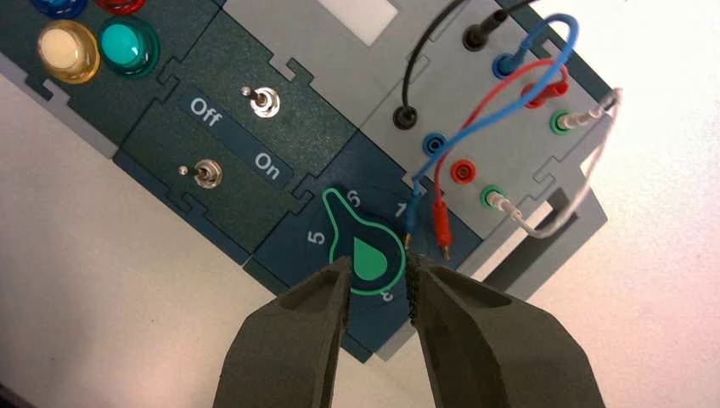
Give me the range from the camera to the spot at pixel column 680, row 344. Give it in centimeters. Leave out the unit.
31.3

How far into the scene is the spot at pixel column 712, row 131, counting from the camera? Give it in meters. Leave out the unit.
0.280

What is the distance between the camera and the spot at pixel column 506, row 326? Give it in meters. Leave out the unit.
0.078

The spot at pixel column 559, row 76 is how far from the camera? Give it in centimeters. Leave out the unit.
19.6

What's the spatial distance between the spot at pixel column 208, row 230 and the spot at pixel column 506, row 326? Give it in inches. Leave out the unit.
7.3

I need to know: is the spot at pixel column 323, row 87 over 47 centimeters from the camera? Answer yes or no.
No.

